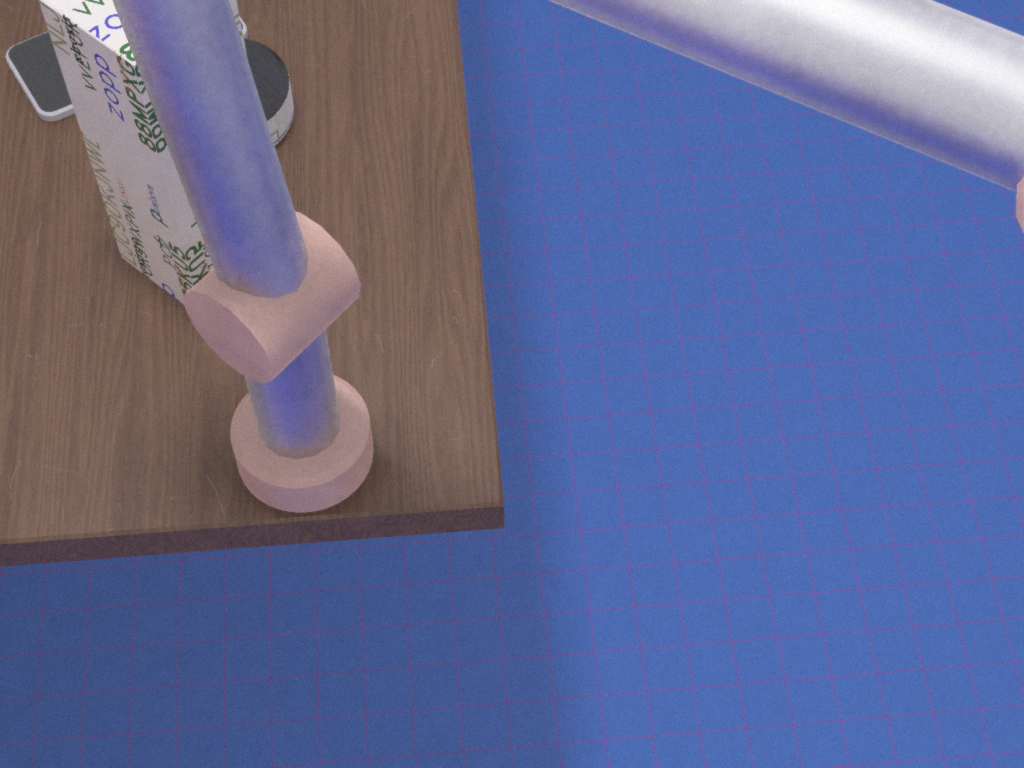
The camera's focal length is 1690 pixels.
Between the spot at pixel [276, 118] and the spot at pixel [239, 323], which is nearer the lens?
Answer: The spot at pixel [239, 323].
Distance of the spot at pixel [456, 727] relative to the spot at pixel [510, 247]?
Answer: Approx. 0.561 m.
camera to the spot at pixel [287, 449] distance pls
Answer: Approx. 0.907 m.
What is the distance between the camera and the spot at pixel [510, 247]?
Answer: Approx. 1.868 m.
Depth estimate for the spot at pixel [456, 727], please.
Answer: Approx. 1.563 m.
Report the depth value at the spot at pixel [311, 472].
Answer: Approx. 0.910 m.
